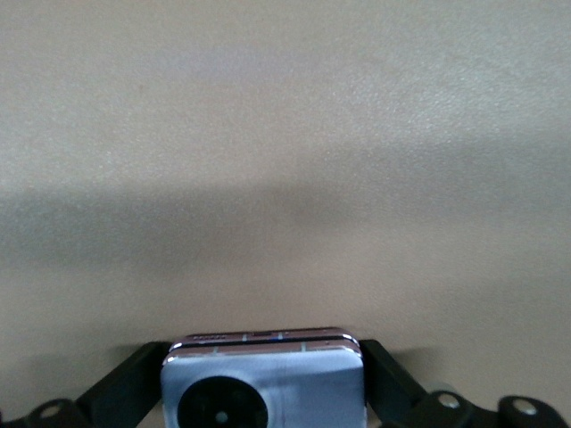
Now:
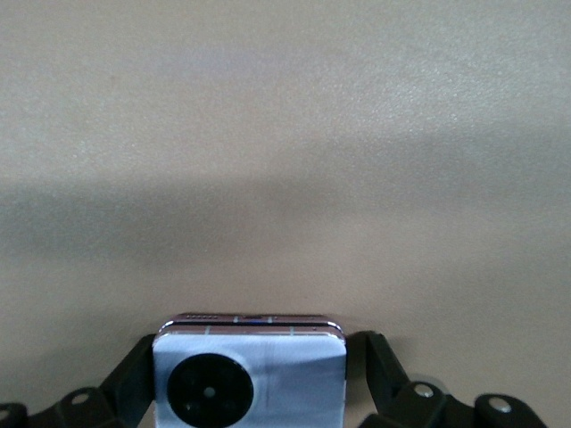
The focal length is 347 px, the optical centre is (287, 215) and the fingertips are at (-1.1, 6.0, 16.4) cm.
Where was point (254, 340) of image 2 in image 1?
[264, 359]
